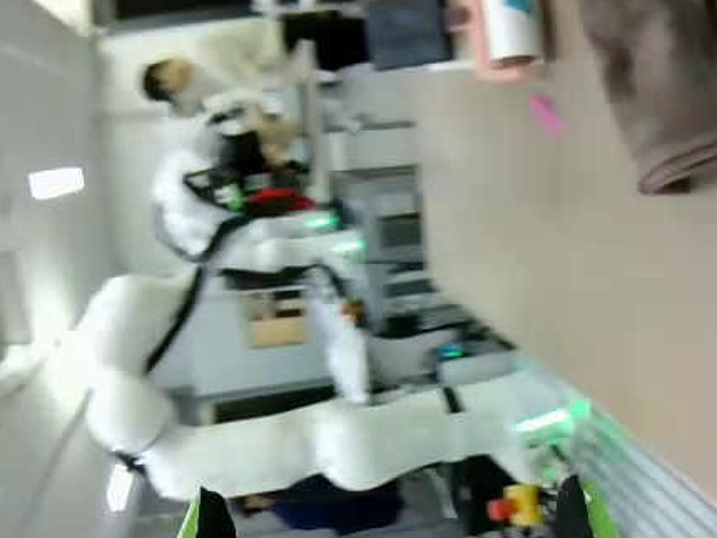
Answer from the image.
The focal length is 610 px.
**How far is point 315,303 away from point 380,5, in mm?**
~2626 millimeters

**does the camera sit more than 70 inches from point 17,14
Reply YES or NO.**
YES

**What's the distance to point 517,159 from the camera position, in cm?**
~66.7 centimeters

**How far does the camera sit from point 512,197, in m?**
~0.692 meters

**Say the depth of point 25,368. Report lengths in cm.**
~310.0 centimeters

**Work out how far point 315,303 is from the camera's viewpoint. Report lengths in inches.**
~124.9 inches

